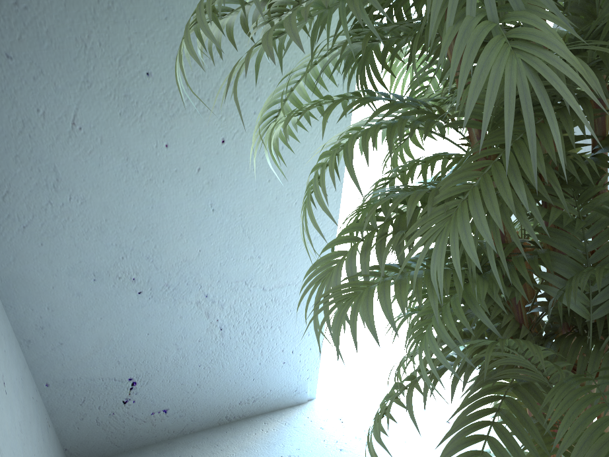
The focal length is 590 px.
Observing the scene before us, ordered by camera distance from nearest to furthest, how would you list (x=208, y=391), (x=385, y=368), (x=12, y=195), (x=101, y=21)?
(x=101, y=21)
(x=12, y=195)
(x=208, y=391)
(x=385, y=368)

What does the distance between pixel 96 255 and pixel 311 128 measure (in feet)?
2.55

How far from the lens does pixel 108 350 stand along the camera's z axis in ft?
7.01

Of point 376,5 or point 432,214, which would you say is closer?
point 376,5

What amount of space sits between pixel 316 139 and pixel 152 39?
0.58 m

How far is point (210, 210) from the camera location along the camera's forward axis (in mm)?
1868

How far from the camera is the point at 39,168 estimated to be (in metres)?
1.58

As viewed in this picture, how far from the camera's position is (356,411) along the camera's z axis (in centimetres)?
264

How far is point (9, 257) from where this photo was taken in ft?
5.69

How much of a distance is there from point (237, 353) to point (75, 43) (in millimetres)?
1407

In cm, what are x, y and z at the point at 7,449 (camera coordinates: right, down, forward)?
(-80, 60, 160)

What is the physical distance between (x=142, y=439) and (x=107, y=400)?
1.18 feet

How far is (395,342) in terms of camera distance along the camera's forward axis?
331 cm

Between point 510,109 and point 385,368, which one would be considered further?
point 385,368

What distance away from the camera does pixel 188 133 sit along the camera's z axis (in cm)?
166

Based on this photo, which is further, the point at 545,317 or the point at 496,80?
the point at 545,317

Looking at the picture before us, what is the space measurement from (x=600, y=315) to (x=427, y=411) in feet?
6.02

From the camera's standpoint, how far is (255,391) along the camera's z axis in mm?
2627

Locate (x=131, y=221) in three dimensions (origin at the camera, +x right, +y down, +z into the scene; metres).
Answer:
(-0.53, -0.02, 1.79)

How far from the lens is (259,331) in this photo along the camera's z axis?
235 centimetres

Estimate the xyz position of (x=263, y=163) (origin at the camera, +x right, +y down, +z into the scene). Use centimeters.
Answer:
(-13, -20, 182)

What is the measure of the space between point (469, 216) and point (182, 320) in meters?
1.55

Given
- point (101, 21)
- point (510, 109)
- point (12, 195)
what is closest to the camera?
point (510, 109)
